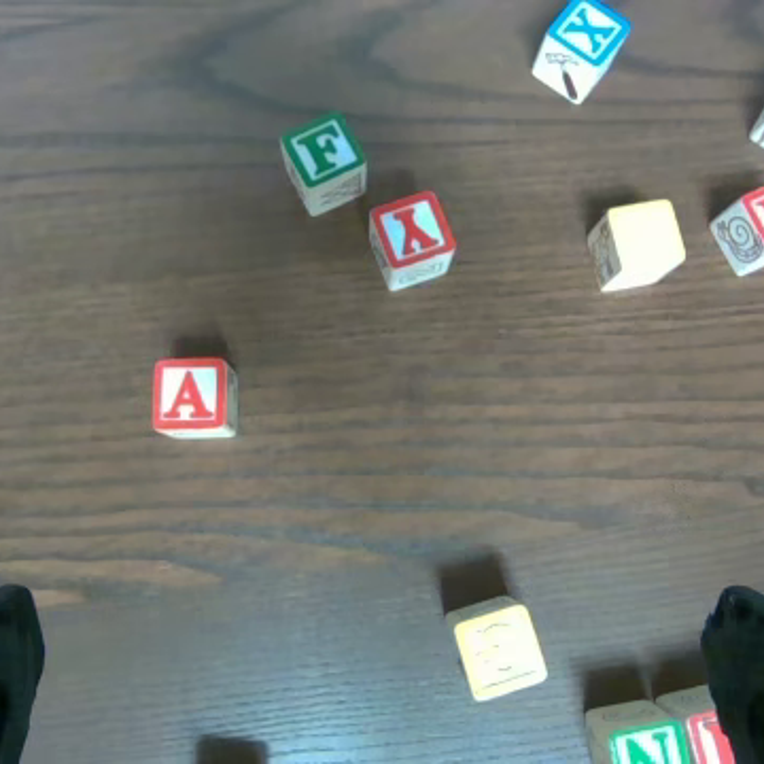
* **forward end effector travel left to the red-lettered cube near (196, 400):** 184 millimetres
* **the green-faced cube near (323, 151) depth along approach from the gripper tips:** 252 millimetres
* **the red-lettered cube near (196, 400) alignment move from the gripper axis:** 71 millimetres left and 60 millimetres down
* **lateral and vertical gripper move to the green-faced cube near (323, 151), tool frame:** 19 millimetres left and 30 millimetres up
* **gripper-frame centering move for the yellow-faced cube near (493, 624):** 50 millimetres right and 134 millimetres down
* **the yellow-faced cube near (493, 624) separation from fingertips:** 194 millimetres
